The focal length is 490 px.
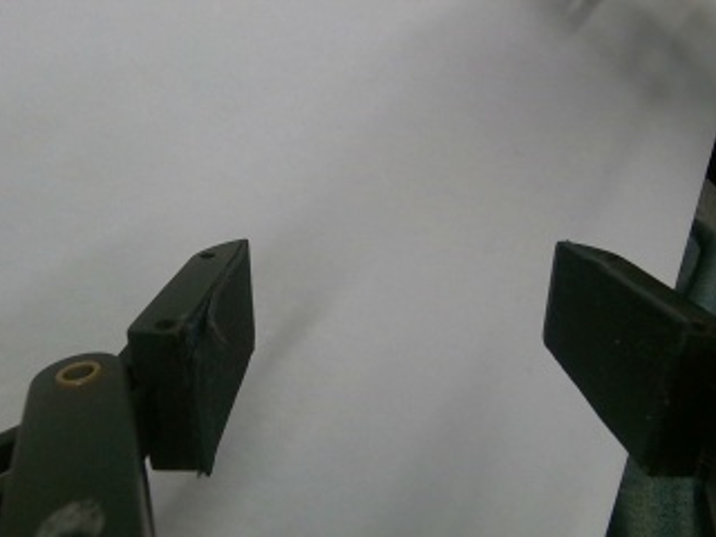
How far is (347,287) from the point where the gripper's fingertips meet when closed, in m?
0.063

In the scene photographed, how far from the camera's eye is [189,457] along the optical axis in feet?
0.240

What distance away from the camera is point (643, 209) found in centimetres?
26.1

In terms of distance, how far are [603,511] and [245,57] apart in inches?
8.77

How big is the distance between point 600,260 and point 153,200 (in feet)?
0.439

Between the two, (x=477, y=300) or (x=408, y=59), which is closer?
(x=477, y=300)

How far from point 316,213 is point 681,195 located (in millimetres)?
226

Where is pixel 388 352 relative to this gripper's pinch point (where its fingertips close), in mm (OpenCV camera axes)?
(2, 27, 58)

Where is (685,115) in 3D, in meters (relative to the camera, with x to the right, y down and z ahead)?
(0.216, -0.101, 0.320)

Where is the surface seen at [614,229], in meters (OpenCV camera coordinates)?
(0.128, -0.020, 0.244)

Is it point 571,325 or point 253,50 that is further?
point 253,50

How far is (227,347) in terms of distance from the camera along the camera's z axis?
0.279ft

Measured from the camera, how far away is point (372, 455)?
0.152 meters

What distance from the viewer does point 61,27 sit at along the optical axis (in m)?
0.172

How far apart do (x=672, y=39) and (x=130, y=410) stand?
1.434 feet

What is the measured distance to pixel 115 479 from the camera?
0.049 m

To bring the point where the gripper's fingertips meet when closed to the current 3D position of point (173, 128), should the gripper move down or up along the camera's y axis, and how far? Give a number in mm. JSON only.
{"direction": "up", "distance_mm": 52}

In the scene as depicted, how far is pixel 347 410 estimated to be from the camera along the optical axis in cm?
15.5

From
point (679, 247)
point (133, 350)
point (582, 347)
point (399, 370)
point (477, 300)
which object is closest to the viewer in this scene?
point (133, 350)

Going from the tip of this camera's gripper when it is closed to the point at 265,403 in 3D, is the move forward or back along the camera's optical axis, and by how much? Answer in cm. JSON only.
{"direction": "forward", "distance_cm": 3.5}

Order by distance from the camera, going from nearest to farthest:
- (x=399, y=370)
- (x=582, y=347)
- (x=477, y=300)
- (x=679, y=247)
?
(x=582, y=347) < (x=399, y=370) < (x=477, y=300) < (x=679, y=247)

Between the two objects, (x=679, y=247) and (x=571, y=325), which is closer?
(x=571, y=325)

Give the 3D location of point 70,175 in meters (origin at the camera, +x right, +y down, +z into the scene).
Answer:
(-0.091, -0.029, 0.152)

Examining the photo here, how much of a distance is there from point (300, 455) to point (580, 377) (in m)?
0.085

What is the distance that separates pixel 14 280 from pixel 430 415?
134mm

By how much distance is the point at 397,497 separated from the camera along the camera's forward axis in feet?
0.492

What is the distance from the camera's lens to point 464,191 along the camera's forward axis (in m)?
0.215
